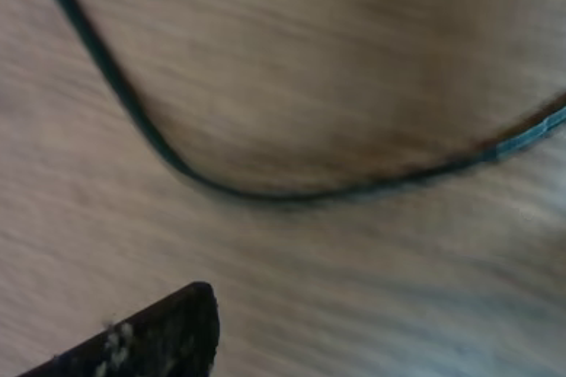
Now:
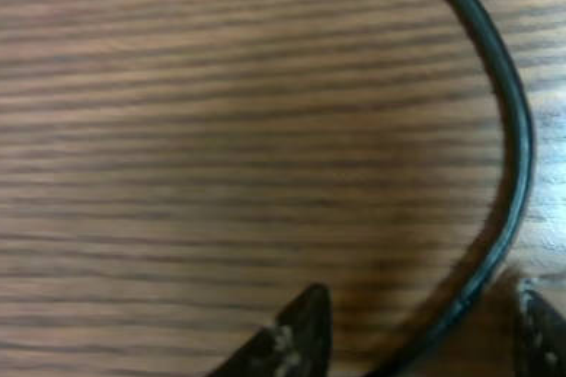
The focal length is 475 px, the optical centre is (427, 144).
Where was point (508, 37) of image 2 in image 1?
out of view
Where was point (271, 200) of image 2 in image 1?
[406, 11]
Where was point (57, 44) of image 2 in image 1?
out of view
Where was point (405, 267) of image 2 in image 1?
[500, 96]
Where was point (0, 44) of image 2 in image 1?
out of view
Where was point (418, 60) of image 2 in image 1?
out of view
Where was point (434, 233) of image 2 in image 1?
[533, 76]
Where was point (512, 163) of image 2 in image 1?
out of view
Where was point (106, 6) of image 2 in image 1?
out of view
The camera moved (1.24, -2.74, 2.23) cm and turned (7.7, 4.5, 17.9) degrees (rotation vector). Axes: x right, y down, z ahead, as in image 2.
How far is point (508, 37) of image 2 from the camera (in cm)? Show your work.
Match in image 1: out of view, so can't triangulate
Depth ≈ 10.4 cm
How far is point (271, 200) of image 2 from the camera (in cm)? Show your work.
Match in image 1: (406, 11)
Lens distortion: small
With the camera's turn undone = (406, 11) rotated by (-7.7, -4.5, -17.9) degrees = (340, 94)
Parallax in y = 94 - 200 = -106 px
Pixels from centre = 94 - 144 = -50 px
Depth = (focal length · move down - pixels from centre · move ahead) / parallax = (475 · (-2.74) - (-50) · 2.23) / (-106) = (-1301.5 - (-111.5)) / (-106) = -1190 / (-106) = 11.2 cm
